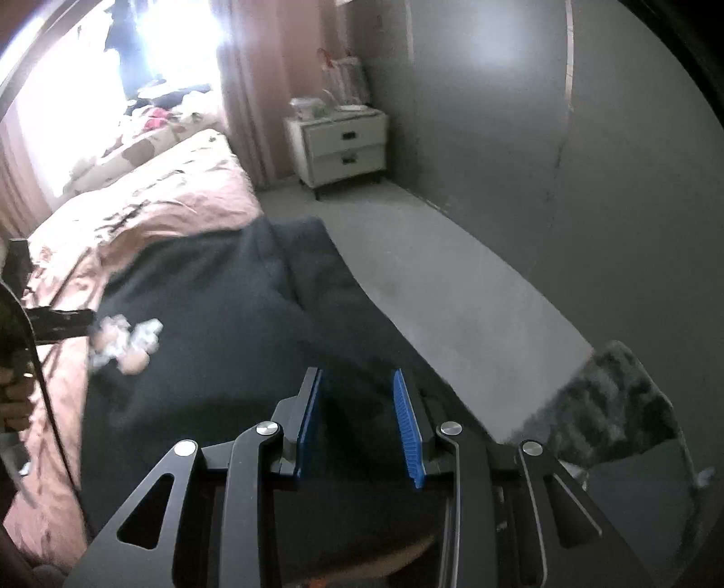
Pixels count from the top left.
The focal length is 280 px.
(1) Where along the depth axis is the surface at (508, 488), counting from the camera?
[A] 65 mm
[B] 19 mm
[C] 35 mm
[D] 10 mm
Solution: A
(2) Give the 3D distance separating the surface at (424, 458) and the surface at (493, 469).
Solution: 21 mm.
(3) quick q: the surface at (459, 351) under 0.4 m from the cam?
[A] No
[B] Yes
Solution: A
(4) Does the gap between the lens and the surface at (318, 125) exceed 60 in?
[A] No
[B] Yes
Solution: A
